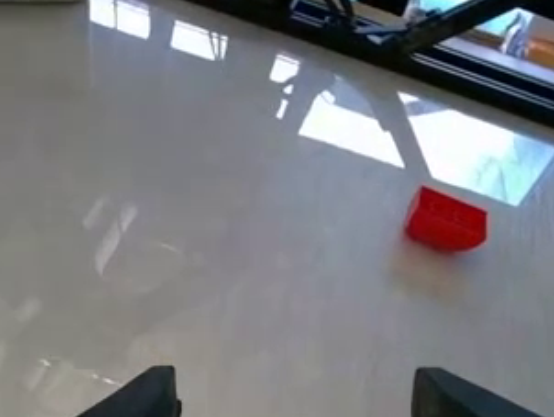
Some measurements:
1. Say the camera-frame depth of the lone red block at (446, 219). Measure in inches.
Its depth is about 14.9 in.
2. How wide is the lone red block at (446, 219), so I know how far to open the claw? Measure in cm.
The lone red block at (446, 219): about 5.1 cm.
